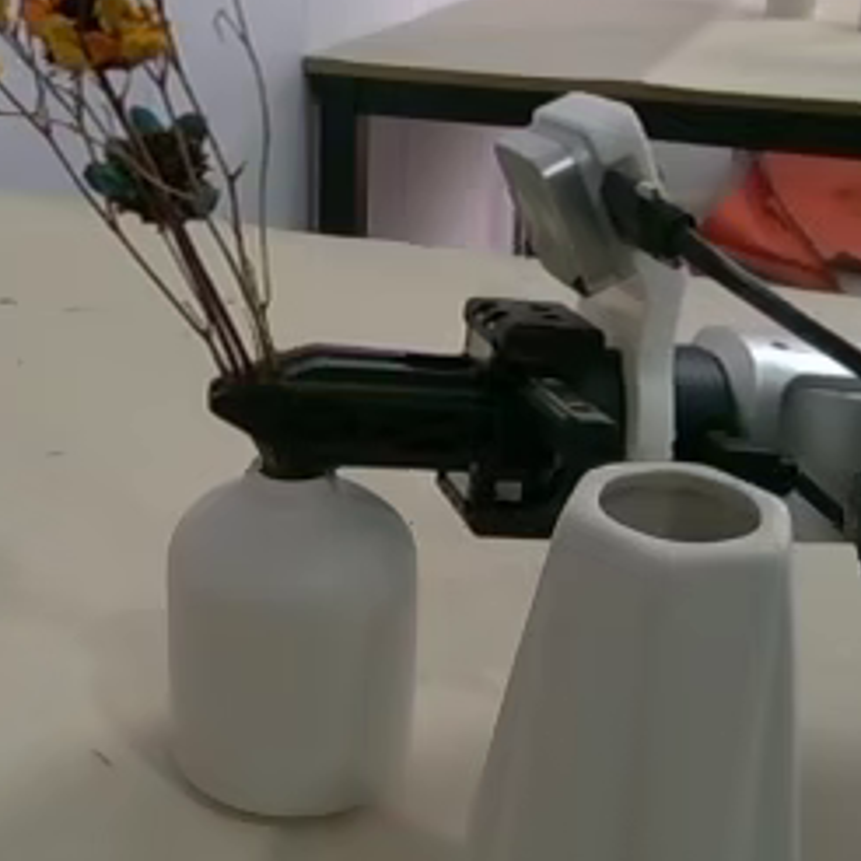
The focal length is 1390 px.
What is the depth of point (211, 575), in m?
0.367
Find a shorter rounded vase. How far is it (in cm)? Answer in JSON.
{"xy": [292, 631], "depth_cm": 35.9}
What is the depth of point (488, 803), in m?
0.276
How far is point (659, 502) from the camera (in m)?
0.263
